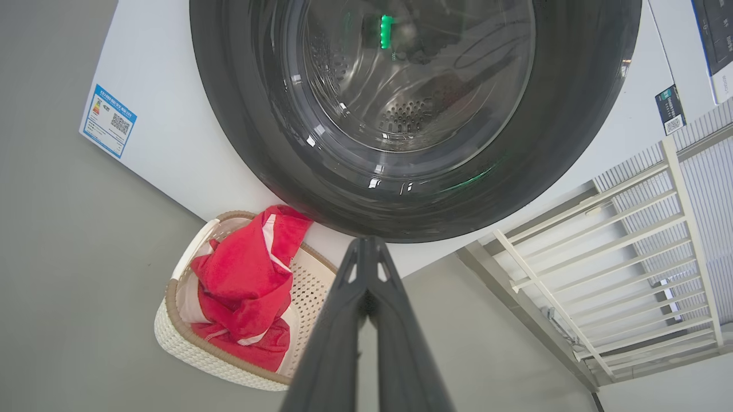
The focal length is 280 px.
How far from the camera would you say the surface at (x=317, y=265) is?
535 mm or so.
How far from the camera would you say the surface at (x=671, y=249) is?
1295 mm or so.
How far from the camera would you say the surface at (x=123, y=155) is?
452 mm or so.
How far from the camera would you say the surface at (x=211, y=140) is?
417 mm or so.
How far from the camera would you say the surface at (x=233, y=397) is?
423 mm or so.
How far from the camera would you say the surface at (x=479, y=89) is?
352 mm or so.
